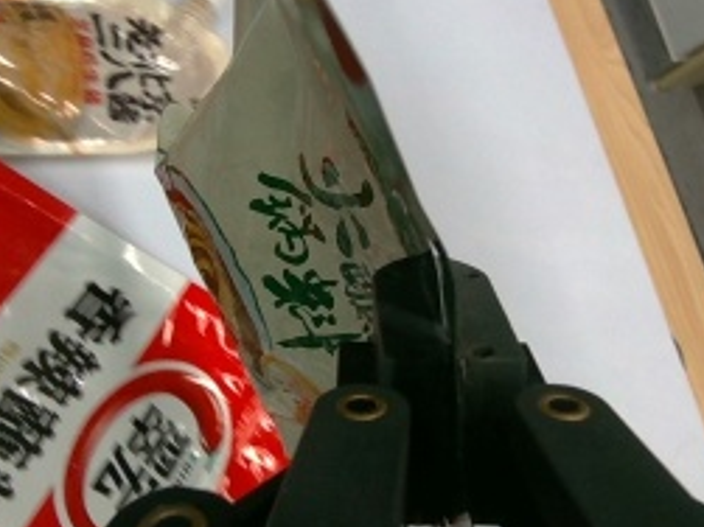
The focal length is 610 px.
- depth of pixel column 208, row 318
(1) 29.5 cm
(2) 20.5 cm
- (1) 29.5 cm
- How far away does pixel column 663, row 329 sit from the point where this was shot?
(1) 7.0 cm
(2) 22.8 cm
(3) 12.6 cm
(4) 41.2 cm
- (4) 41.2 cm
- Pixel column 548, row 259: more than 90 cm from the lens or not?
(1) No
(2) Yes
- (1) No
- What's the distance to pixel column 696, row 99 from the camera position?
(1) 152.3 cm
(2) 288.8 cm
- (1) 152.3 cm
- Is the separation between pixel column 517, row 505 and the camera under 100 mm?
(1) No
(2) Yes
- (2) Yes
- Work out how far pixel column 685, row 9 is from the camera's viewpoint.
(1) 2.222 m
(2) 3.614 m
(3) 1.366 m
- (3) 1.366 m
